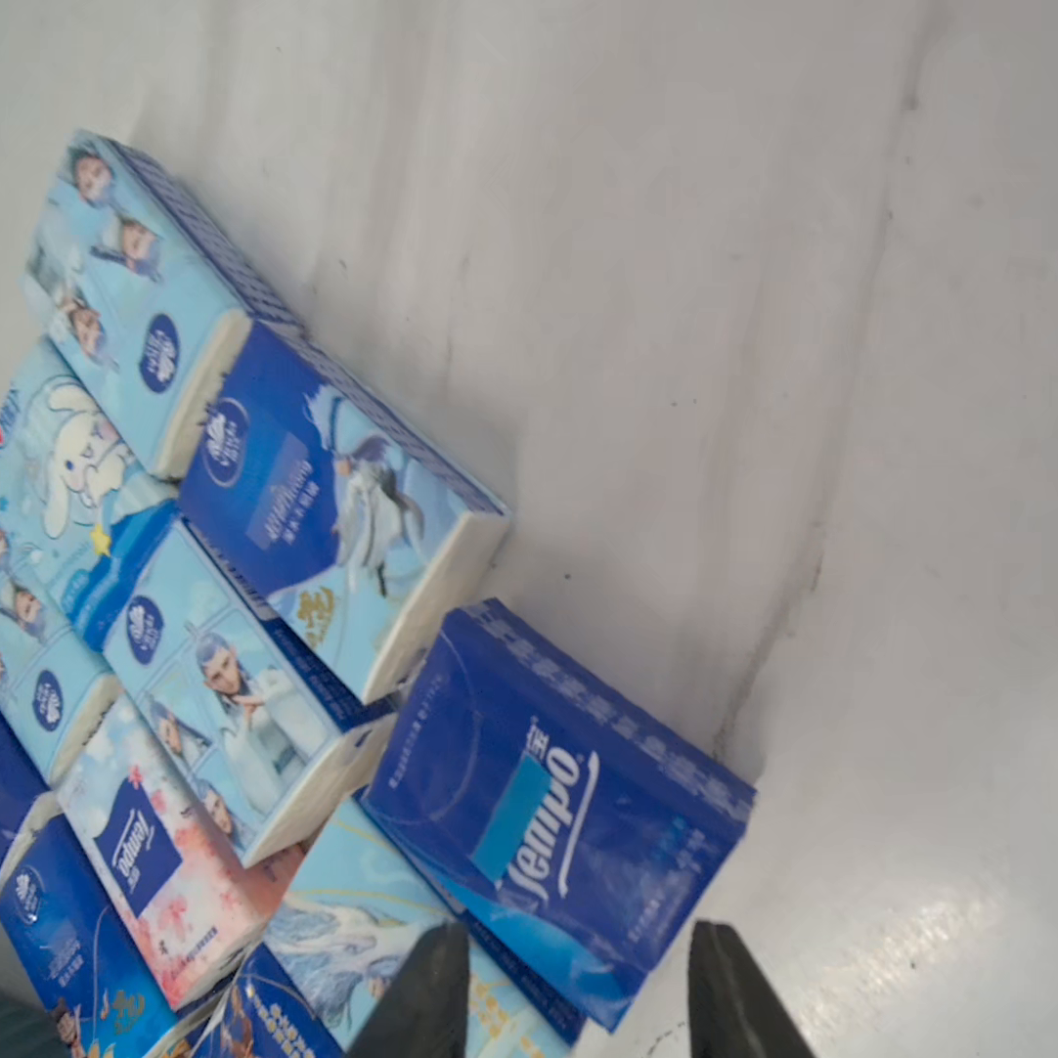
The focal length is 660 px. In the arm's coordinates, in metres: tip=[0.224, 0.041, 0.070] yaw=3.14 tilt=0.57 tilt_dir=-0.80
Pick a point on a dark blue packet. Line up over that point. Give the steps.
Dark blue packet: at (556, 804)
Where the gripper would land: (648, 862)
Gap right in the image ≈ -0.019 m
Gap up in the image ≈ 0.008 m
Image right, in the arm's axes = (cos(yaw), sin(yaw)) = (cos(3.14), sin(3.14)) = (-1.000, 0.002)
Image up, in the arm's axes = (-sin(yaw), cos(yaw)) = (-0.002, -1.000)
Move = gap right × image right + gap up × image up = -0.019 × (-1.000, 0.002) + 0.008 × (-0.002, -1.000) = (0.019, -0.008) m
Target = tip + move = (0.224, 0.041) + (0.019, -0.008) = (0.243, 0.033) m
Length of the move = √(0.019² + (-0.008)²) = 0.021 m
Already lined up (within 0.02 m)? 0.021 ≥ 0.02, so no
